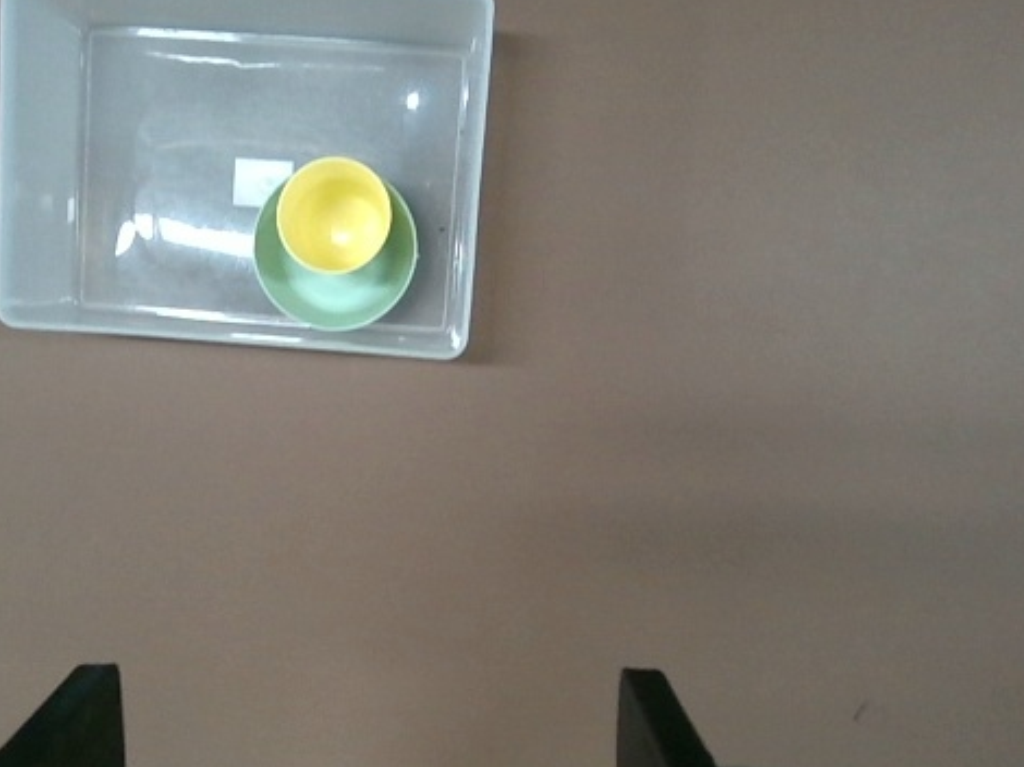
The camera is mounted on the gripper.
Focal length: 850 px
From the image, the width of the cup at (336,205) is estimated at 0.078 m.
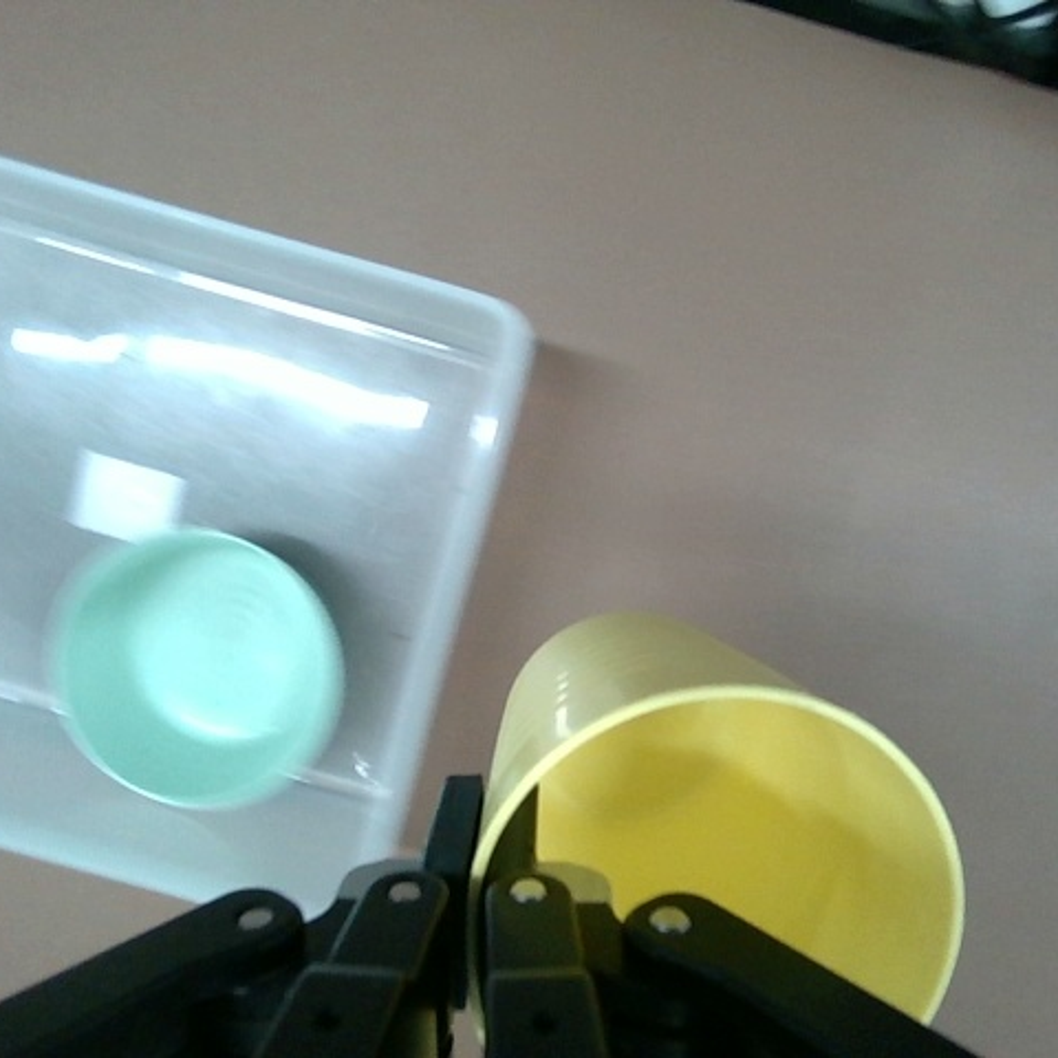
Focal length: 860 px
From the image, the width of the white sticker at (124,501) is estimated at 0.035 m.
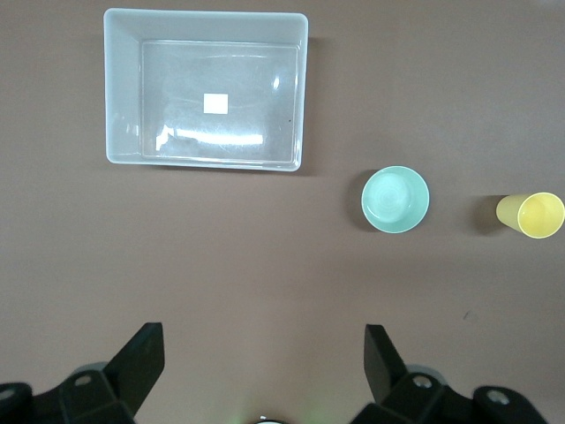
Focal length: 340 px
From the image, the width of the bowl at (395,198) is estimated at 0.119 m.
